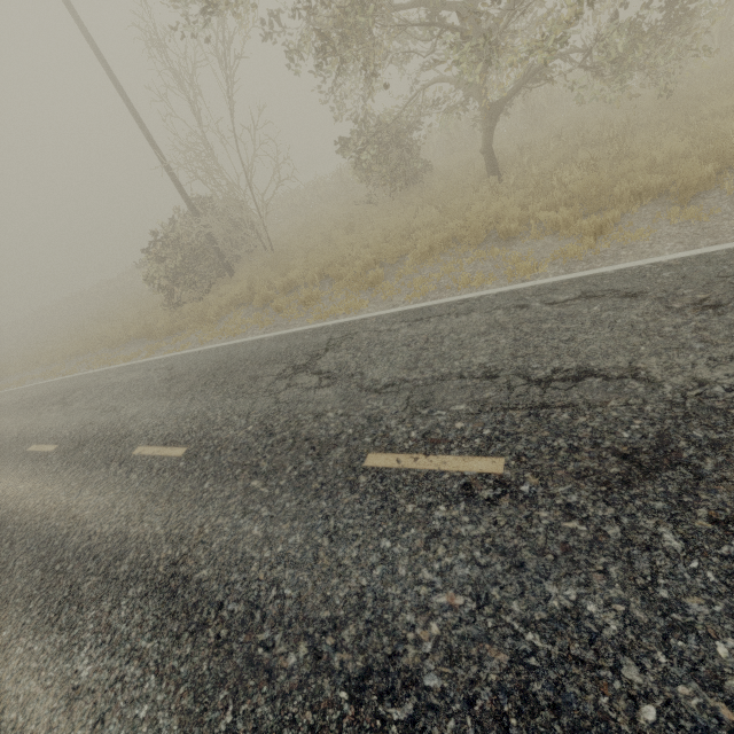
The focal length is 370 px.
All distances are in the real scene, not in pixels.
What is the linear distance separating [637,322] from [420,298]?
12.7ft

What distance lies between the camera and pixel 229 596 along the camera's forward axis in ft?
11.6

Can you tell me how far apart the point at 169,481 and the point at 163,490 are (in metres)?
0.16

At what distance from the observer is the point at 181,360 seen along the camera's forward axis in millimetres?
10039

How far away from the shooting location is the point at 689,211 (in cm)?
571

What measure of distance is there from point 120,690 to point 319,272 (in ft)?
32.3

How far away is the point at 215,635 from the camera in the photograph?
10.8ft

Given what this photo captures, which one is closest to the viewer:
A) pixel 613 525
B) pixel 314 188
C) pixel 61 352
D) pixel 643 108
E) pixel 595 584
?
pixel 595 584

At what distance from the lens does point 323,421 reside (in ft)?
16.7

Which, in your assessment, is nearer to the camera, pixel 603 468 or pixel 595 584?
pixel 595 584

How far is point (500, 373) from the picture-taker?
14.4 ft

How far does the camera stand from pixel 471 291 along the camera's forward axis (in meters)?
6.71

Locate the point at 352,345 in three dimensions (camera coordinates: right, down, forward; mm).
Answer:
(-257, -381, 6586)

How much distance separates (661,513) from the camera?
8.53 ft

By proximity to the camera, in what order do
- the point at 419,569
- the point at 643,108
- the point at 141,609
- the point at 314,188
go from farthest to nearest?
the point at 314,188, the point at 643,108, the point at 141,609, the point at 419,569

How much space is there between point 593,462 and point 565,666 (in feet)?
4.93

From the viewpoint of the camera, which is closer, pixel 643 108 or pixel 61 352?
pixel 643 108

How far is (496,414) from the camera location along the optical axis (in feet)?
12.9

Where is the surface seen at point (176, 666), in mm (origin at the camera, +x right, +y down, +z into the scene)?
(-1687, 2649, 3242)

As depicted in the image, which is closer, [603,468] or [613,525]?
[613,525]

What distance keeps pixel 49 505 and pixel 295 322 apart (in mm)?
5886

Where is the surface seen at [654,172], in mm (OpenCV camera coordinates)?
(6134, -4151, 7836)
